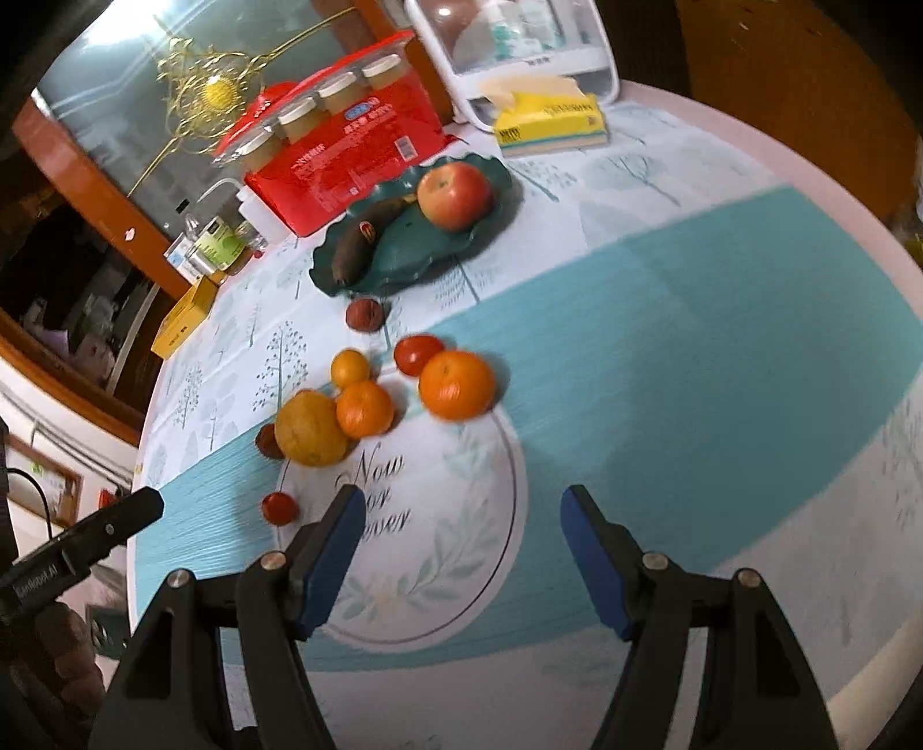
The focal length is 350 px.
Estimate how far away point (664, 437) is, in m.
0.172
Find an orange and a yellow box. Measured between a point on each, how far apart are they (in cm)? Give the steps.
Orange: at (456, 381), depth ~ 20.0 cm
Yellow box: at (194, 308), depth ~ 51.4 cm
Difference across the image ~ 53.5 cm
Depth difference = 51.4 - 20.0 = 31.4 cm
Total distance = sqrt(difference across the image**2 + depth difference**2) = sqrt(53.5**2 + 31.4**2) = 62.0 cm
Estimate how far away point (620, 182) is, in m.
0.279
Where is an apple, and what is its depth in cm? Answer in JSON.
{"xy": [453, 194], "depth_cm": 27.1}
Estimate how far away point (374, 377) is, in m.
0.274
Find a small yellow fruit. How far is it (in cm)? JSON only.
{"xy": [351, 368], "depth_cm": 25.3}
